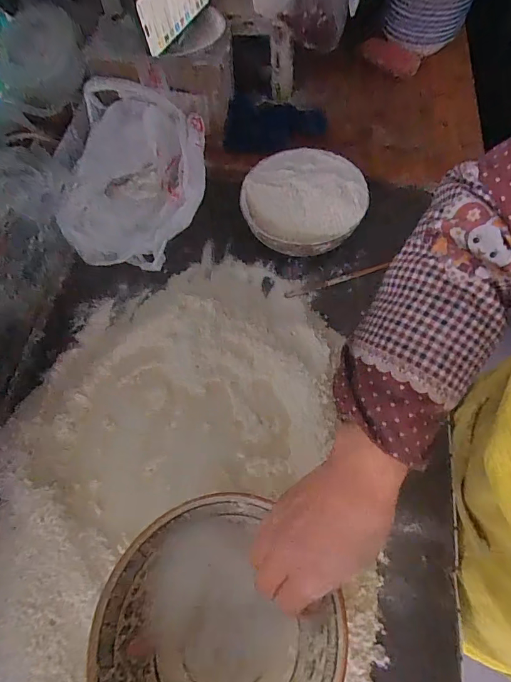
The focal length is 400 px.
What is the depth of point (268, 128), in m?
0.67
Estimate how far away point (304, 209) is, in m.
0.59
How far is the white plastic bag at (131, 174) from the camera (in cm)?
60.3
